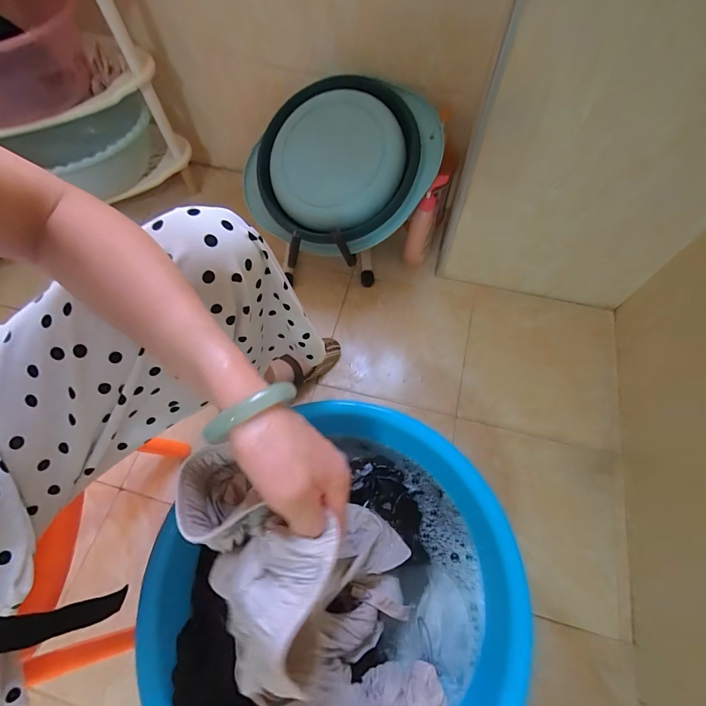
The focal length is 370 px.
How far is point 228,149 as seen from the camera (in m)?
1.058

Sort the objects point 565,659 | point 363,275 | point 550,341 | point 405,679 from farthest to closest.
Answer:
point 363,275, point 550,341, point 565,659, point 405,679

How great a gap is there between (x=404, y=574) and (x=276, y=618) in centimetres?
42.3

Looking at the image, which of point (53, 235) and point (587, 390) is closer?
point (53, 235)

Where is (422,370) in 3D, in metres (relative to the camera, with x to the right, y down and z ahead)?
(0.151, 0.039, 0.798)

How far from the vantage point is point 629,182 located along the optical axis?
57.8cm

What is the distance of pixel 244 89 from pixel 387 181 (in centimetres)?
50.4

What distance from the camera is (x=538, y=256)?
30.33 inches

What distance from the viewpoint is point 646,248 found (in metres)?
0.678

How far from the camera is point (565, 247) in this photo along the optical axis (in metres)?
0.728

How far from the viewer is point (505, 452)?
0.718m

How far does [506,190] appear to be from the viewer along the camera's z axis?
0.706m

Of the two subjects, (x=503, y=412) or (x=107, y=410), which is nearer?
(x=107, y=410)

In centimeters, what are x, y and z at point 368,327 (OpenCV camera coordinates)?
(3.5, -6.0, 85.8)

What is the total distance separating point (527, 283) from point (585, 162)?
11.38 inches

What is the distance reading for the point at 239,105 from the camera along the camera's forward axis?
94.7 cm

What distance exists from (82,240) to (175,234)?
9.3 centimetres

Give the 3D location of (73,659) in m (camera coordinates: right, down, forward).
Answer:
(-0.346, 0.379, 0.456)

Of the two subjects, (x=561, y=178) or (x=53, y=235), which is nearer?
(x=53, y=235)

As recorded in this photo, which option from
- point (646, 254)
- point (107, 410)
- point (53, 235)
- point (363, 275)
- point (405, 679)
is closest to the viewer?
point (53, 235)

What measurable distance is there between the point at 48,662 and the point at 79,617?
104 mm

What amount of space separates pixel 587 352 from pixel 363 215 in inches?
21.41

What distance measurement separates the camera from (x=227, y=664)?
48.6 centimetres
